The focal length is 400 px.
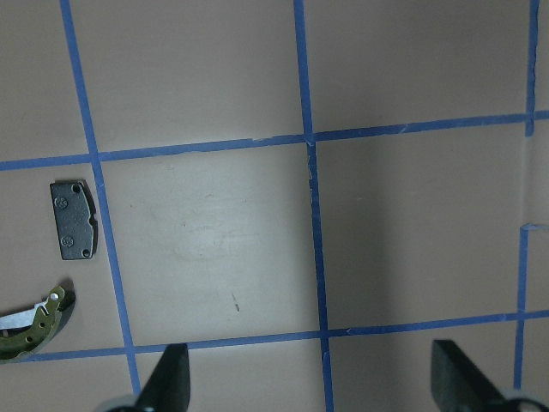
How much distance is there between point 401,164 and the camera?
1.461ft

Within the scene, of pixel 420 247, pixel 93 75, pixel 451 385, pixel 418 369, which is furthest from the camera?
pixel 418 369

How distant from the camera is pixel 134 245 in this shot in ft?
1.52

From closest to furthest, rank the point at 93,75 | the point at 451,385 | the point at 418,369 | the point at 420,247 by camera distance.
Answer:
1. the point at 451,385
2. the point at 93,75
3. the point at 420,247
4. the point at 418,369

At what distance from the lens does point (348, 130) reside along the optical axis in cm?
43.8

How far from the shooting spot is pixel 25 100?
429 millimetres

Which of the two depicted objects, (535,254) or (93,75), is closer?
(93,75)

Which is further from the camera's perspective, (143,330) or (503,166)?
(143,330)

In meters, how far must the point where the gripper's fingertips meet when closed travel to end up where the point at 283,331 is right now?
0.34

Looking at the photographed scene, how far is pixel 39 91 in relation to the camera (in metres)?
0.43

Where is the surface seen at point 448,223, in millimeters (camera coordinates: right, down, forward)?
(197, 21, 460)

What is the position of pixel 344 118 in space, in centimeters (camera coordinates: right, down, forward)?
(7.2, -9.5, 43.5)

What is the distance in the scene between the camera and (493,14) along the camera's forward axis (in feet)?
1.35

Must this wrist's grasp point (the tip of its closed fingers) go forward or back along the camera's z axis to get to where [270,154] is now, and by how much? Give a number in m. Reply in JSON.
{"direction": "forward", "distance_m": 0.282}

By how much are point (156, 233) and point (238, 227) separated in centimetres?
9.5

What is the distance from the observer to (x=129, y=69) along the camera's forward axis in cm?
42.3

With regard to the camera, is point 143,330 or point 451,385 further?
point 143,330

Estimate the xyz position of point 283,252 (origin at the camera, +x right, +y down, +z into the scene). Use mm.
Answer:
(6, 56, 467)

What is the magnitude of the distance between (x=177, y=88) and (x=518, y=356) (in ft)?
1.71

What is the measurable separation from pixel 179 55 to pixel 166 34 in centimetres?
2.4

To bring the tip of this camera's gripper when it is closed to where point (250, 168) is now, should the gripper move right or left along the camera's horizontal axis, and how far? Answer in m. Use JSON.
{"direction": "left", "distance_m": 0.044}

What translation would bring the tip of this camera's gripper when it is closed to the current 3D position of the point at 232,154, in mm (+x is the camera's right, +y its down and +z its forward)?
(-62, -115, 282)

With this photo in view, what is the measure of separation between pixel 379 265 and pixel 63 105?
0.40 metres

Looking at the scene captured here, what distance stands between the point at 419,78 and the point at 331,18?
11.4 cm

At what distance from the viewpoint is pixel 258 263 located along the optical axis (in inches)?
18.48

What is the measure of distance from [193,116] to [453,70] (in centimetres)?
28.4

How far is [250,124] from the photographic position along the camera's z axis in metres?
0.44
